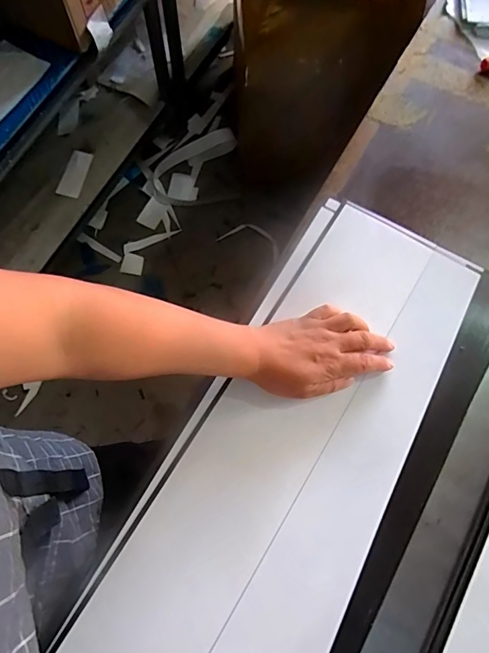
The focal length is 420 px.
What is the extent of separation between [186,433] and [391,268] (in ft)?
1.00

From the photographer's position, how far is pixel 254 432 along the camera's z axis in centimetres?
44.7

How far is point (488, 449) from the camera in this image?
0.45m

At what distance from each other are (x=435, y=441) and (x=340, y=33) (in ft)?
3.38

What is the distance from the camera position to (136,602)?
384 millimetres

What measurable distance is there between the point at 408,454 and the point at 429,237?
0.866 feet

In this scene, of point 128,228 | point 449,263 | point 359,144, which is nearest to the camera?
point 449,263

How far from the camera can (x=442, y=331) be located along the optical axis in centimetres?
48.8

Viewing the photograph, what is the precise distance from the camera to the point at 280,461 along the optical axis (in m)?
0.44

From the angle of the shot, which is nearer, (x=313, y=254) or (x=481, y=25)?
(x=313, y=254)

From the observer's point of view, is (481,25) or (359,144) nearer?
(359,144)

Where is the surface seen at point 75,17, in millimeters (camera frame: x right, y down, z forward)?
(-358, -641, 942)

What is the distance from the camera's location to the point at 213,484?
429mm

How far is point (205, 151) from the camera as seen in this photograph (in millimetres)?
1531

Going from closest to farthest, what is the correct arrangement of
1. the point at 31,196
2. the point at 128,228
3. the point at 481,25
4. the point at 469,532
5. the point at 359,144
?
1. the point at 469,532
2. the point at 359,144
3. the point at 481,25
4. the point at 31,196
5. the point at 128,228

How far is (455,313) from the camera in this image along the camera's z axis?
1.628 feet

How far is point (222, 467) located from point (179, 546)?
0.09 meters

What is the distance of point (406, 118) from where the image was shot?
0.59m

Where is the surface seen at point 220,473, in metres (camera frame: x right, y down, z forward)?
(-0.026, 0.157, 0.433)

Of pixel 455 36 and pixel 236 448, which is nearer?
pixel 236 448

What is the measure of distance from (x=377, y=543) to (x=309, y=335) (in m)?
0.22

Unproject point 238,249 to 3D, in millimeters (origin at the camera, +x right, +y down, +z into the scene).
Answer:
(-22, -249, 1447)

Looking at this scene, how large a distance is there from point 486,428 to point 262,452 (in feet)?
0.79
